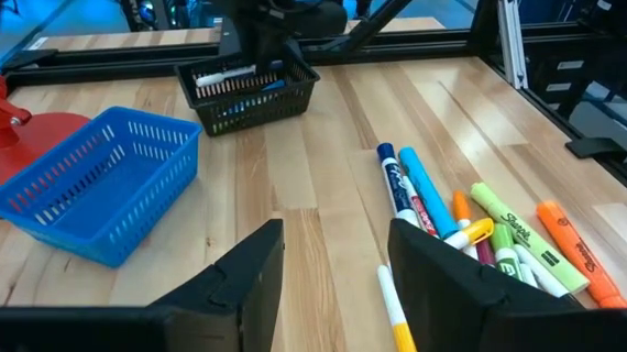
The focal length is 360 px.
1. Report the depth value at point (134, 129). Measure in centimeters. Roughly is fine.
37 centimeters
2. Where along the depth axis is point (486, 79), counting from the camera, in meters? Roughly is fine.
0.54 meters
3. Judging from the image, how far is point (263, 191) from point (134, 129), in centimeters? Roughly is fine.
15 centimeters
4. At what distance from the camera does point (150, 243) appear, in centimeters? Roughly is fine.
31 centimeters
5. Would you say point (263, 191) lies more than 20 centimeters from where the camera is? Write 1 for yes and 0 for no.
1
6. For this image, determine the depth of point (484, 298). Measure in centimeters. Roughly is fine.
6 centimeters
